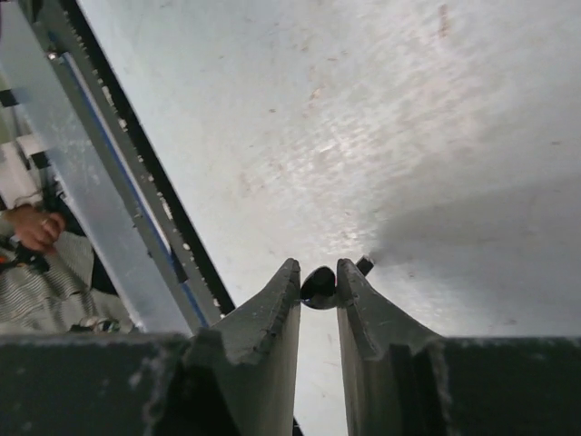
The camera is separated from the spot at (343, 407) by 9.3 inches.
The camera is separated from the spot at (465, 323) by 5.2 inches.
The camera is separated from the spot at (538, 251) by 3.9 inches.
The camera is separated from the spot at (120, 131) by 13.4 inches.
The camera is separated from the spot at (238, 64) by 6.7 inches.
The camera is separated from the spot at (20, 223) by 36.8 inches.
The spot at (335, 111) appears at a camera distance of 5.4 inches.
